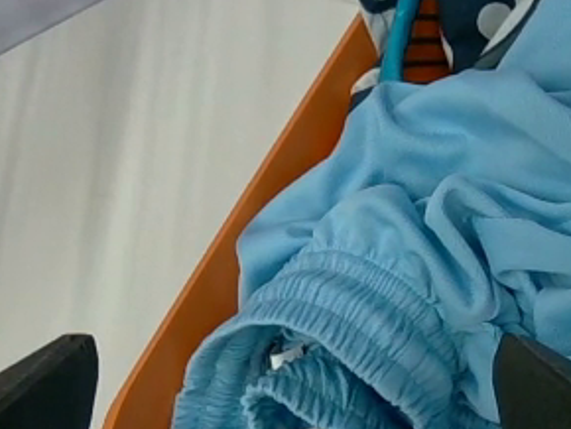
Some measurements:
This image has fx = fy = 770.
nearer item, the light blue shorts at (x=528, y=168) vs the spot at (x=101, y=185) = the light blue shorts at (x=528, y=168)
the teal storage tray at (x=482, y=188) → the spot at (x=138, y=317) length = not in frame
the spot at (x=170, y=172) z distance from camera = 69 cm
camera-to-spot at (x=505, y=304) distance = 29 cm
